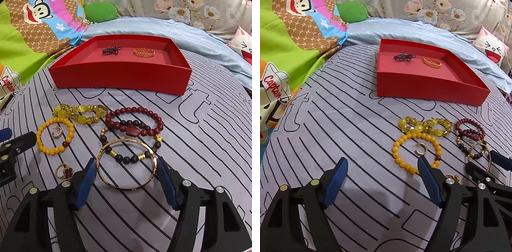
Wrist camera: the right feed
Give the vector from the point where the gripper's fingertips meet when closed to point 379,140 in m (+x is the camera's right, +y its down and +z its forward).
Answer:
(-0.004, -0.016, 0.024)

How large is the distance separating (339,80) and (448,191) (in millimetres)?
257

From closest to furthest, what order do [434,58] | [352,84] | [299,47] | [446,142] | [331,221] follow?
[331,221] < [446,142] < [352,84] < [299,47] < [434,58]

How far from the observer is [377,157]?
0.141 m

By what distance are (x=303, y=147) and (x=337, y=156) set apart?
0.183 feet

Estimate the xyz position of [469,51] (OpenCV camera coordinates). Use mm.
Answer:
(525, -460, 493)

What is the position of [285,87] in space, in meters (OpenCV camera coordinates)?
(-0.257, -0.100, 0.215)

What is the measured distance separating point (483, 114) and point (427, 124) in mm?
167

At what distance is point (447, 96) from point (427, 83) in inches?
2.12

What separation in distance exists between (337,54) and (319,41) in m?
0.115

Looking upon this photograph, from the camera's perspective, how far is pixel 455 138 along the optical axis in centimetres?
16.4

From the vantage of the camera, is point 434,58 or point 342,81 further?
point 434,58

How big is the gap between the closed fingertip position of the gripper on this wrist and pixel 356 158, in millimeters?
32

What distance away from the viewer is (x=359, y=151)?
144 millimetres

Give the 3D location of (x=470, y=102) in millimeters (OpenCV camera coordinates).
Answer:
(177, -50, 202)

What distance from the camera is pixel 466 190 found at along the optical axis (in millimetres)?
63

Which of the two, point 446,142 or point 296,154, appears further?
point 446,142

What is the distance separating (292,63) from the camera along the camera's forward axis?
0.688 ft

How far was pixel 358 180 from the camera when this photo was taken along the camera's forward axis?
4.85 inches

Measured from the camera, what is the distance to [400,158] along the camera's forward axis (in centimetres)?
13.8

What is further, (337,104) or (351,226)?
(337,104)

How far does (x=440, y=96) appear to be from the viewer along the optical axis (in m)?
0.195

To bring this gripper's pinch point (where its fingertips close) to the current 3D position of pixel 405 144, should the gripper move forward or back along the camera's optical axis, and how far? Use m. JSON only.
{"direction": "forward", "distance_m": 0.024}

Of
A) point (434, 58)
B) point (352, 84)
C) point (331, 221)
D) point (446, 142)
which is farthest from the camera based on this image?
point (434, 58)

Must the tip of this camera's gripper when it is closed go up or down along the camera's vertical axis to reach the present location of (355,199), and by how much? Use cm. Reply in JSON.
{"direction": "down", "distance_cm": 4.6}

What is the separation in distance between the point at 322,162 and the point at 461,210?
0.622 feet

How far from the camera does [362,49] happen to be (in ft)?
1.143
